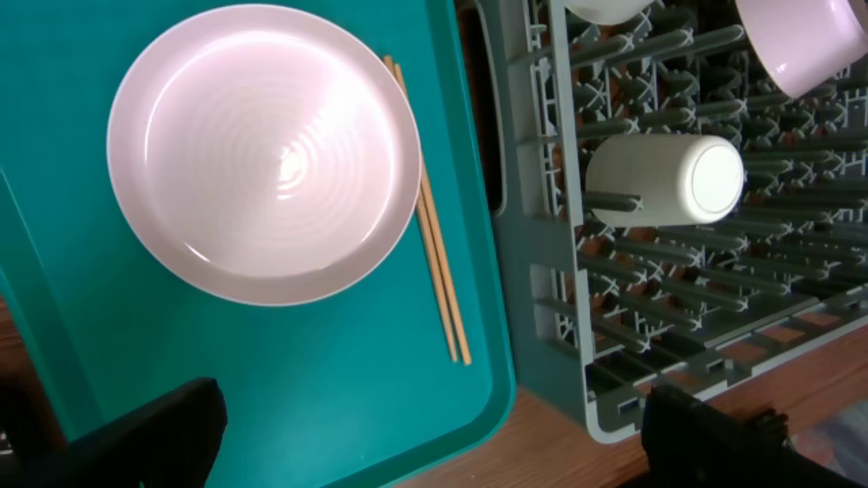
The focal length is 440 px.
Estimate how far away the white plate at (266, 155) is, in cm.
26.2
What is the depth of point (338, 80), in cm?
29.5
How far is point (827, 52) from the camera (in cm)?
29.8
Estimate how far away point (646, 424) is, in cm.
9.6
